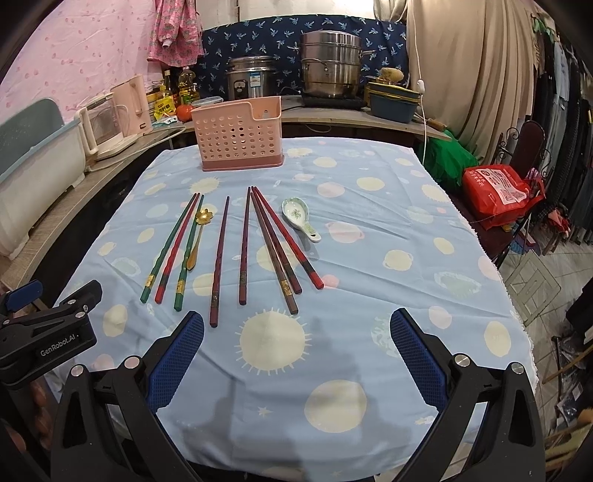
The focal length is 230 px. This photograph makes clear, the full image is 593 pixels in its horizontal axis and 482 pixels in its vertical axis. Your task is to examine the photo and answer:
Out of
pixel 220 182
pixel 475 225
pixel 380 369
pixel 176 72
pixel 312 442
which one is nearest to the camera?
pixel 312 442

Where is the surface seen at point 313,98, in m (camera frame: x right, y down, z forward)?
(0.064, -0.637, 0.820)

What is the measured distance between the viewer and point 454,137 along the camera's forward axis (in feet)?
3.410

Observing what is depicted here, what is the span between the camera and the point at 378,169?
44.6 centimetres

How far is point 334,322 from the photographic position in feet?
0.698

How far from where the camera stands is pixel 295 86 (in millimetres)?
1107

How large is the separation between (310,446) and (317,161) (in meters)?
0.487

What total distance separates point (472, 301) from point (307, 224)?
0.238 metres

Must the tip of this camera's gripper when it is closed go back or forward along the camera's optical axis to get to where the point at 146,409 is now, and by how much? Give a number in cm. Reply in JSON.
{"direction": "back", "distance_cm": 8.7}

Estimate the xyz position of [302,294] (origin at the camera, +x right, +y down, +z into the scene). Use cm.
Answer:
(0.5, 4.7, 23.7)

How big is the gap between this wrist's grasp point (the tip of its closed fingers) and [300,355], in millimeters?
84

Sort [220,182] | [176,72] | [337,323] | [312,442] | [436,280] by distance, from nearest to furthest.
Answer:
[312,442], [337,323], [436,280], [220,182], [176,72]

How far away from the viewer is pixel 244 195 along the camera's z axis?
380mm

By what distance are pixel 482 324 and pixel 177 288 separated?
0.359 metres

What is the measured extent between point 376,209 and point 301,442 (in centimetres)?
32.1

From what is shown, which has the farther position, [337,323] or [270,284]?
[270,284]

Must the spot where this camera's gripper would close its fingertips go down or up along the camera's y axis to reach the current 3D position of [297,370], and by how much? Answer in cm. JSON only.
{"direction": "down", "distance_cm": 6.8}

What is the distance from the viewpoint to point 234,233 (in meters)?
0.310

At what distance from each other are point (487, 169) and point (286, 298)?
115.8 cm

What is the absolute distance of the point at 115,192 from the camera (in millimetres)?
582

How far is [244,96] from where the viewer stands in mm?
878

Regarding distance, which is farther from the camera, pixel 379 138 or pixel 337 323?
pixel 379 138

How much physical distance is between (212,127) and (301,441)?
513 millimetres

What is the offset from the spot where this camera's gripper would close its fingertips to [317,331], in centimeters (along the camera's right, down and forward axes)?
(1.7, 4.1, 7.7)

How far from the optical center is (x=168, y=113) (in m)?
0.806

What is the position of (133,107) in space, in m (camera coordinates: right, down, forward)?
(-0.589, -0.506, 0.542)

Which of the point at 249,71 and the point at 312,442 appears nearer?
the point at 312,442
